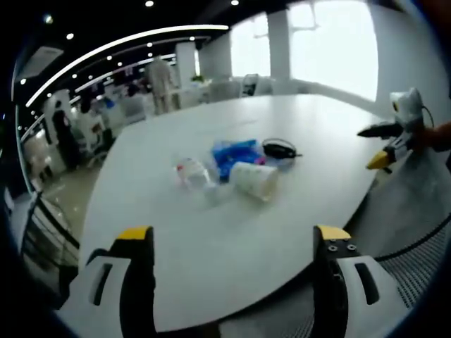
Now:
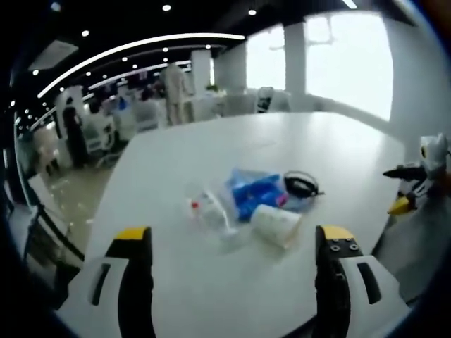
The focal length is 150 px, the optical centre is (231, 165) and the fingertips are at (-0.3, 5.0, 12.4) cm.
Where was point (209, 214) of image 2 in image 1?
[192, 173]
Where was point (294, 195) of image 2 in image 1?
[273, 157]
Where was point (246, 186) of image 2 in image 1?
[225, 149]
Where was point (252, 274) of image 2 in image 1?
[234, 225]
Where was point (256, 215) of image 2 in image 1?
[233, 170]
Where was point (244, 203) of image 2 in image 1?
[224, 164]
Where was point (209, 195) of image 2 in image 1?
[192, 158]
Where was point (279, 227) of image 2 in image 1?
[254, 178]
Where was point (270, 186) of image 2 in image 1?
[249, 150]
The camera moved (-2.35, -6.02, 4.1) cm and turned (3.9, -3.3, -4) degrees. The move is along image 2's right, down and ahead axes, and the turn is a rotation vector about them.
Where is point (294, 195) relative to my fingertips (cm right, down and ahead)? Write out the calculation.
Same point in image 1: (273, 157)
Lens distortion: too large to triangulate
Depth by eye ≈ 33.7 cm
Right of the camera ≈ 15.4 cm
Down from the camera ≈ 7.2 cm
From the fingertips = (right, down, depth) - fingertips = (15.4, 7.2, 33.7) - (-0.3, 5.0, 12.4) = (15.7, 2.2, 21.3) cm
Between the fingers? no
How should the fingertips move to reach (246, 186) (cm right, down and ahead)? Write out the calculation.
Same point in image 1: (225, 149)
Lens distortion: small
With the camera's turn undone = (225, 149) rotated by (-3.9, 3.3, 4) degrees = (234, 159)
Parallax in y = 159 - 186 = -27 px
Pixels from centre = 159 - 165 = -6 px
Depth = (focal length * move down - pixels from centre * move ahead) / parallax = (150 * (-6.02) - (-6) * 4.1) / (-27) = (-903 - (-24.6)) / (-27) = -878.4 / (-27) = 32.5 cm
Right of the camera = (x - centre x) * depth / focal length = (246 - 231) * 32.5 / 150 = 3.2 cm
Down from the camera = (y - centre y) * depth / focal length = (186 - 165) * 32.5 / 150 = 4.5 cm
From the fingertips = (right, down, depth) - fingertips = (3.2, 4.5, 32.5) - (-0.3, 5.0, 12.4) = (3.5, -0.5, 20.1) cm
Between the fingers? no
